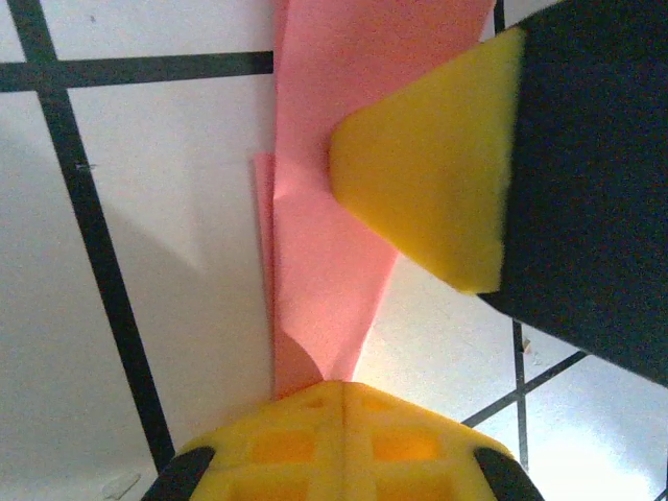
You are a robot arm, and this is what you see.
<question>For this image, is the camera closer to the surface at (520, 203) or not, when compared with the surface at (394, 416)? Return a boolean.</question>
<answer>true</answer>
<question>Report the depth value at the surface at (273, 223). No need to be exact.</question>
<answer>3 inches</answer>
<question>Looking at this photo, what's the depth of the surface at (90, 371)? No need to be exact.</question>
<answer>3 inches</answer>
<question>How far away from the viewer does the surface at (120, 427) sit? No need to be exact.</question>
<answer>3 inches</answer>
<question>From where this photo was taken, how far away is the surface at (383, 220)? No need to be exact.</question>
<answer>3 inches</answer>
